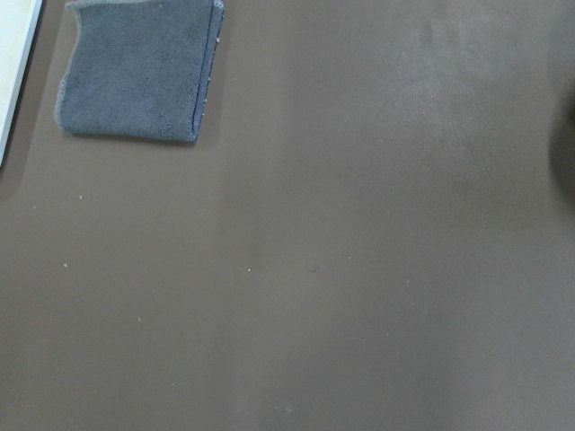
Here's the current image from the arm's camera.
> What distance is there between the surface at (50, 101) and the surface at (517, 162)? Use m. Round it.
0.37 metres
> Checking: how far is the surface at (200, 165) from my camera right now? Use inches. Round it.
13 inches
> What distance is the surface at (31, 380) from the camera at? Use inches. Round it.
13 inches
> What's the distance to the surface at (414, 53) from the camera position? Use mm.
297 millimetres
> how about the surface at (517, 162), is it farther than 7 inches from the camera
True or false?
true
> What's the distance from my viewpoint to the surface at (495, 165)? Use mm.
273 millimetres
